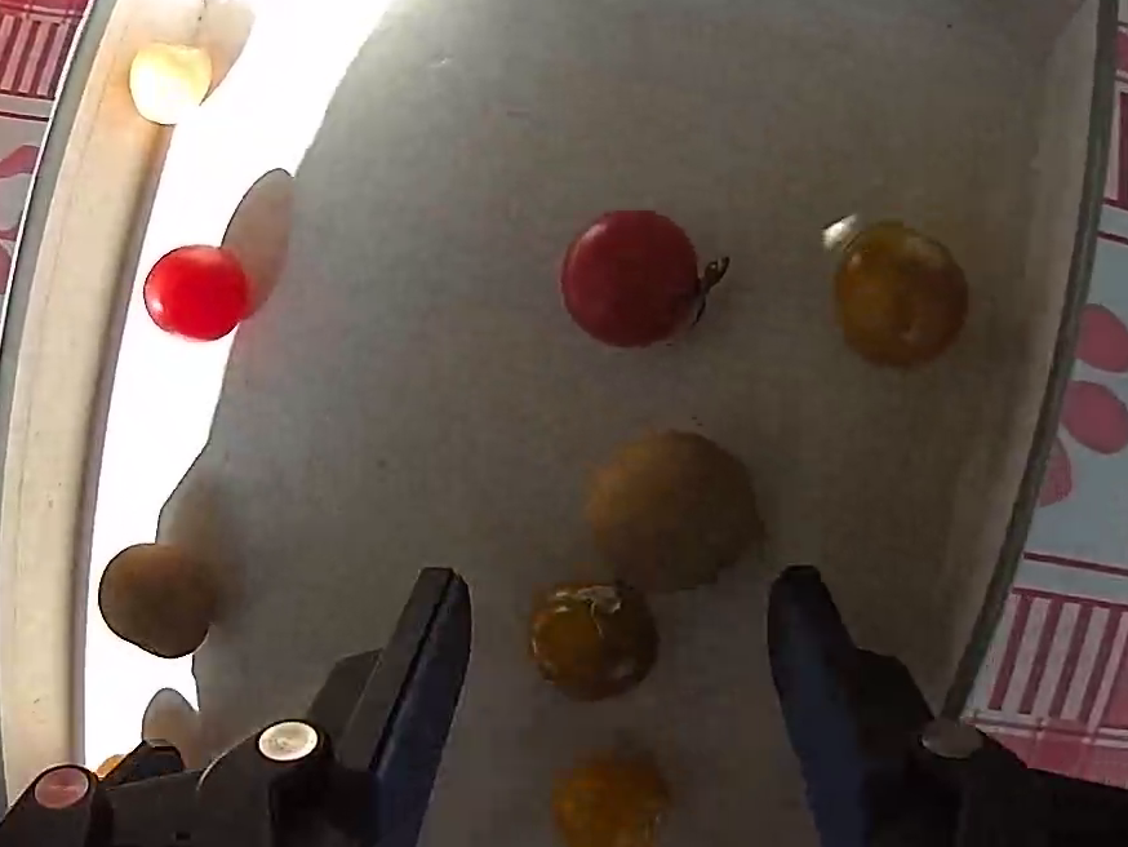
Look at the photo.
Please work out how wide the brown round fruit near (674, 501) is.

approximately 2.7 cm

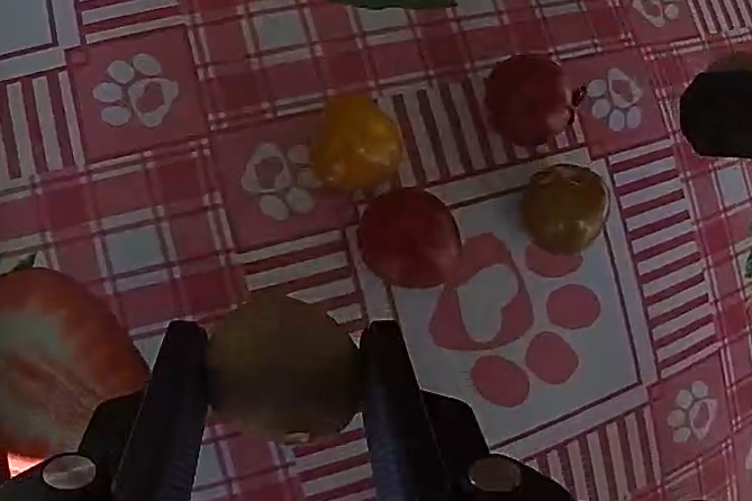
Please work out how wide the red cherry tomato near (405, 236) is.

approximately 2.4 cm

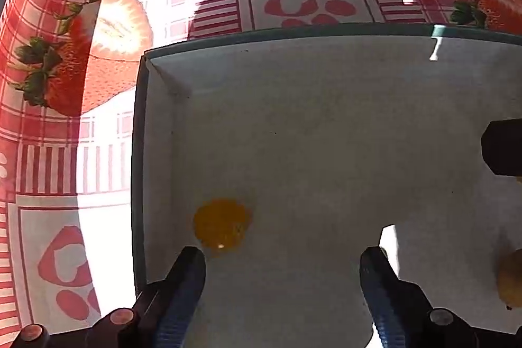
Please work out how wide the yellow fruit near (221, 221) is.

approximately 2.3 cm

